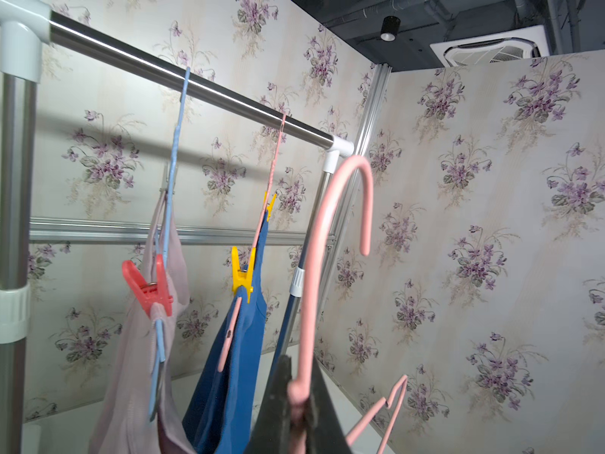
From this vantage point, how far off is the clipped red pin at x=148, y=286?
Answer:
about 17.5 cm
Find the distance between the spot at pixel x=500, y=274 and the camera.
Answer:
about 58.6 cm
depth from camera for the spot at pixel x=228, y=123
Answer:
about 61.0 cm
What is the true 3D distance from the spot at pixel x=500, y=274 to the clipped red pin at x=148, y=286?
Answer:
about 69.5 cm
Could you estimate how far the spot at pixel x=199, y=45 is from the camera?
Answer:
about 52.7 cm
